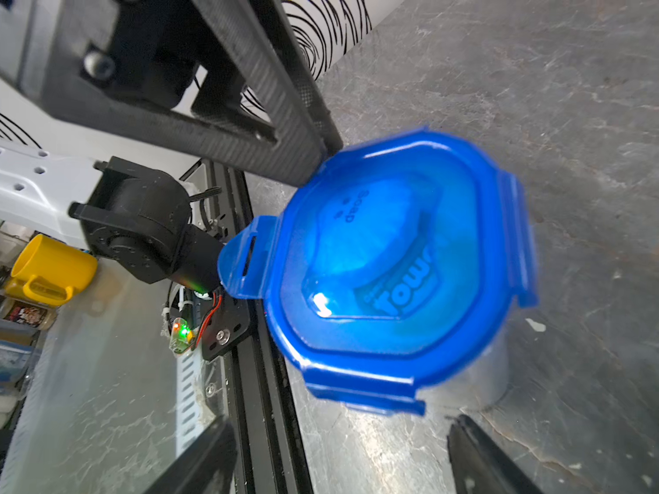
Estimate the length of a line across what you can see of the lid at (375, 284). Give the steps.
Real size ~ 8.4 cm
Edge pixels: (288, 357), (508, 173)
Size in the image = sqrt((508 - 288)**2 + (357 - 173)**2) = 287 px
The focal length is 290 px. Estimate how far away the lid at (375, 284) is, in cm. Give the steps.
Distance from the camera = focal length * real size / size in the image = 290 * 8.4 / 287 = 8.5 cm
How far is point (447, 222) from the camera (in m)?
0.087
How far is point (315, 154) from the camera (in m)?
0.096
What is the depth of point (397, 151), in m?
0.107
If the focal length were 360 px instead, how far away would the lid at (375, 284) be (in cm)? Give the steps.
Distance from the camera = focal length * real size / size in the image = 360 * 8.4 / 287 = 10.5 cm
